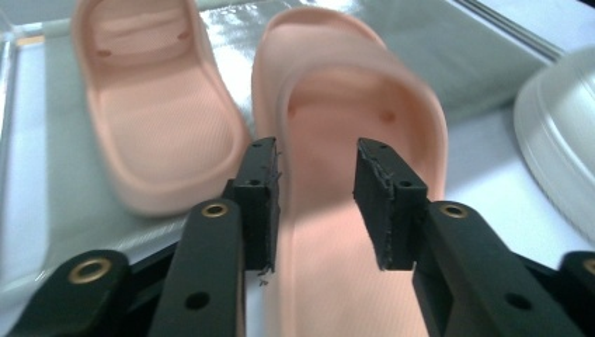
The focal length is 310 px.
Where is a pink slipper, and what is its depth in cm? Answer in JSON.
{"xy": [171, 132], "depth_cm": 17.8}
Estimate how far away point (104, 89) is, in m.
0.203
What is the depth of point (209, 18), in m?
0.314
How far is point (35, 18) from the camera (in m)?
0.299
